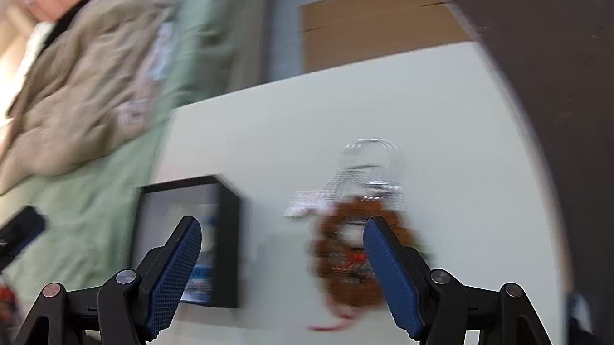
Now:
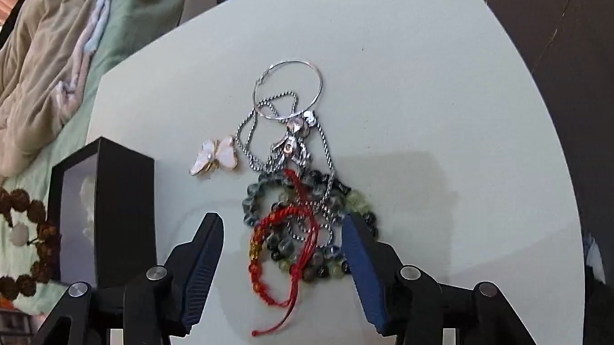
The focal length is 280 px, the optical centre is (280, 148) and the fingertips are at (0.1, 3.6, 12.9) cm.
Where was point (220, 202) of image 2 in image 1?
[305, 238]
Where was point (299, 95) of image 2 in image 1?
[383, 168]
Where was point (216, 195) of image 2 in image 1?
[304, 233]
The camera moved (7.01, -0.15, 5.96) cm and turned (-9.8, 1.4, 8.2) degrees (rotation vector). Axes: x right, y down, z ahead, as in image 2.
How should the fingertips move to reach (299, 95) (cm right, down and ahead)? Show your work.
In image 1: (383, 168)
Lens distortion: too large to triangulate
Depth by eye ≈ 18.5 cm
Right of the camera = (x - centre x) · depth / focal length = (299 - 280) · 18.5 / 280 = 1.3 cm
Down from the camera = (y - centre y) · depth / focal length = (95 - 148) · 18.5 / 280 = -3.5 cm
From the fingertips = (right, down, depth) - fingertips = (1.3, -3.5, 18.5) - (0.1, 3.6, 12.9) = (1.2, -7.1, 5.6) cm
Would the fingertips close on that exact spot? no
